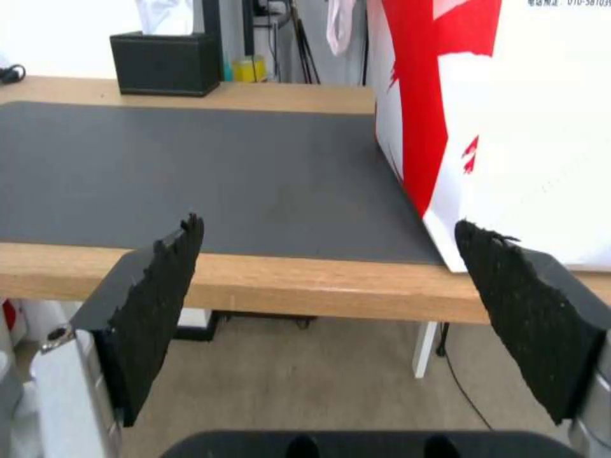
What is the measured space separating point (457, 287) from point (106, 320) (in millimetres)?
246

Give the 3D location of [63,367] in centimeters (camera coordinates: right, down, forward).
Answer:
(-5.0, 2.1, 6.4)

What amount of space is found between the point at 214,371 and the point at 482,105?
1.227 m

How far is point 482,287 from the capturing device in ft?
0.359

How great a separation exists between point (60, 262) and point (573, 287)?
1.175 feet

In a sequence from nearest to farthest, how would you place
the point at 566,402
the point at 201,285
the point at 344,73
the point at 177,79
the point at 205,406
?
the point at 566,402 → the point at 201,285 → the point at 177,79 → the point at 205,406 → the point at 344,73

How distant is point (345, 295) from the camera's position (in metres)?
0.247

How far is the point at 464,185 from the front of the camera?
227mm

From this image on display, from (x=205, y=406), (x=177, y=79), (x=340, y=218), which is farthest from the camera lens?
(x=205, y=406)

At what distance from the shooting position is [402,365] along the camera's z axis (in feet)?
4.170

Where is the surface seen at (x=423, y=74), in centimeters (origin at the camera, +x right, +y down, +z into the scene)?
(9.1, -9.1, 23.7)

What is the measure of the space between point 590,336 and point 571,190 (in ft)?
0.669

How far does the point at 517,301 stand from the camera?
0.307 ft

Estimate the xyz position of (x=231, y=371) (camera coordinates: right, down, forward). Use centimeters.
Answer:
(-29.5, 42.0, 122.8)

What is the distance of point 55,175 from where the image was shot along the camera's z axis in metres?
0.404

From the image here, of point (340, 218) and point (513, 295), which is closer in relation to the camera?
point (513, 295)

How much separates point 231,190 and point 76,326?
0.305 meters

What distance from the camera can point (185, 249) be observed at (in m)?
0.116

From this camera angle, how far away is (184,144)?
488 mm

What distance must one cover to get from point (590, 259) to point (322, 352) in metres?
1.131

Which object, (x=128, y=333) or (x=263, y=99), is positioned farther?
(x=263, y=99)

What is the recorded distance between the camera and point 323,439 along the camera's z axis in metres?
0.048

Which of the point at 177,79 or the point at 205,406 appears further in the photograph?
the point at 205,406
